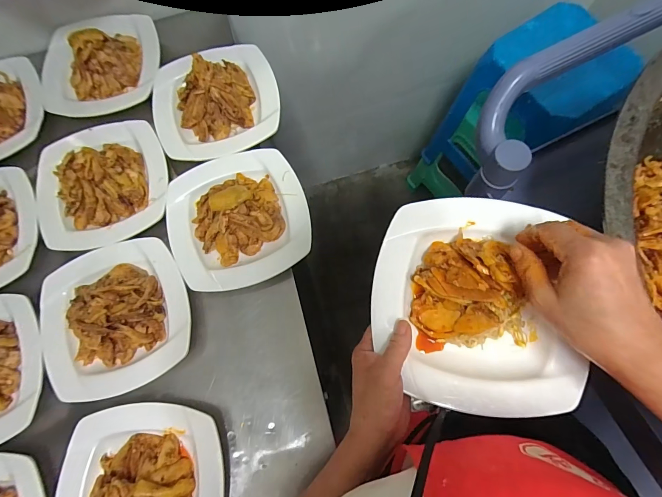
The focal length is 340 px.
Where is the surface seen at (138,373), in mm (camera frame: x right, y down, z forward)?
(-256, 167, 447)

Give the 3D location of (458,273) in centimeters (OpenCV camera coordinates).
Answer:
(12.3, 2.4, 32.5)

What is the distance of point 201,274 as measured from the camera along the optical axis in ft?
1.549

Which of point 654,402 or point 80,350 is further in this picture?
point 80,350

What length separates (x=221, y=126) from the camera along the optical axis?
0.536 m

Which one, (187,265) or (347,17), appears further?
(347,17)

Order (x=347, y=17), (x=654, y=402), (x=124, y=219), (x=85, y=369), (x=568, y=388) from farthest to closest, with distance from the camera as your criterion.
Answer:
(x=347, y=17), (x=124, y=219), (x=85, y=369), (x=568, y=388), (x=654, y=402)

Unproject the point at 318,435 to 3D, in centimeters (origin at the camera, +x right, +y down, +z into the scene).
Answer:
(-1.6, 24.1, 42.8)

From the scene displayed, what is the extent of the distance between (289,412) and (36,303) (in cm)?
36.7

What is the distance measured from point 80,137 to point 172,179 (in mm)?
152

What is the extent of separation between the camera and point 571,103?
66.3 cm

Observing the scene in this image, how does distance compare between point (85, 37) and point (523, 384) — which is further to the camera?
point (85, 37)

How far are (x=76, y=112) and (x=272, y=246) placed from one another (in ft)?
1.260

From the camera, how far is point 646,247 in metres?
0.439

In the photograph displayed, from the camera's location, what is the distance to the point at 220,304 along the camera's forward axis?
1.573ft

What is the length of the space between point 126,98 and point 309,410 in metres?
0.558

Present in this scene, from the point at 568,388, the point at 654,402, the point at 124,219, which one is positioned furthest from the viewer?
the point at 124,219

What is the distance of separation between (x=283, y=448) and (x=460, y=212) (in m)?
0.359

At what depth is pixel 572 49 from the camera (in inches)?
16.17

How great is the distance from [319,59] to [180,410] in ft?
2.852

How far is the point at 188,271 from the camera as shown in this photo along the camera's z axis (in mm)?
472

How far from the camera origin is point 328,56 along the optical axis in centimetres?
91.3

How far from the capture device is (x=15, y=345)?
44.3 centimetres
